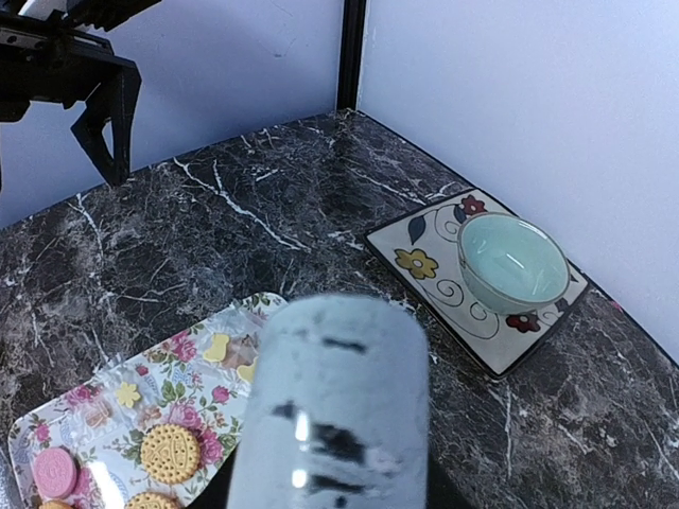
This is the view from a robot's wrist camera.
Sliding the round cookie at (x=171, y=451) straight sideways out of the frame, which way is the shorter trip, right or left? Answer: Left
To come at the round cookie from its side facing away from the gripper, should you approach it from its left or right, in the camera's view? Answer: Left
